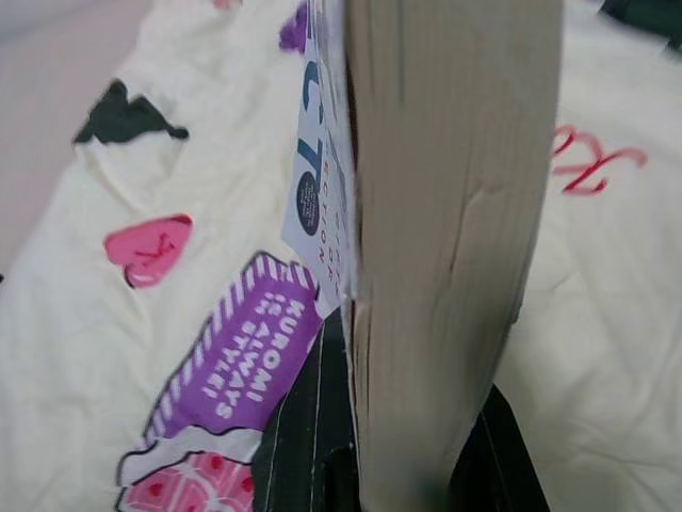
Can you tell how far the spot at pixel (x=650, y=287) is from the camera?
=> 23.7 centimetres, roughly.
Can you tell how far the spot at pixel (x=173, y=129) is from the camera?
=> 46.4 centimetres, roughly.
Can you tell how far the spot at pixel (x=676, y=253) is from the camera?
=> 24.4 centimetres, roughly.
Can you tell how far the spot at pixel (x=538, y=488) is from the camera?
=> 6.2 centimetres, roughly.
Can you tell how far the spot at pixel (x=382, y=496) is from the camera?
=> 6.3 centimetres, roughly.
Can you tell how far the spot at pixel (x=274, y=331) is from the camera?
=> 26.9 centimetres, roughly.
